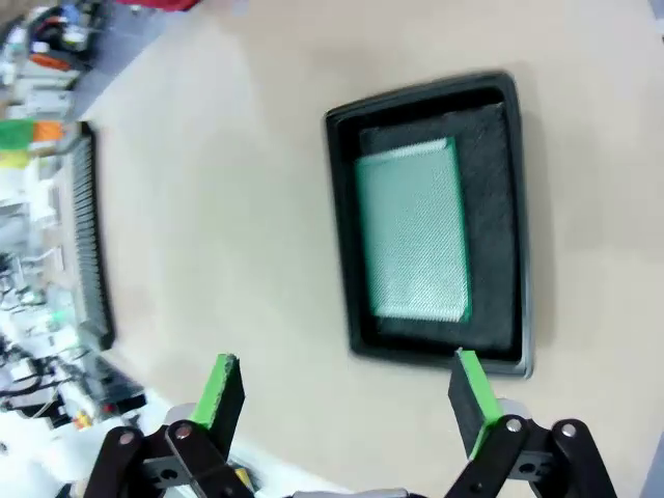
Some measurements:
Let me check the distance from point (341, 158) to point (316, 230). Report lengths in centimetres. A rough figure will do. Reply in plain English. Estimated: 8 cm.
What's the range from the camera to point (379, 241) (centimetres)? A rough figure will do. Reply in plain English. It's roughly 28 cm from the lens.
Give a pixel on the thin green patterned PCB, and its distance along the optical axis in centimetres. (412, 230), 26 cm
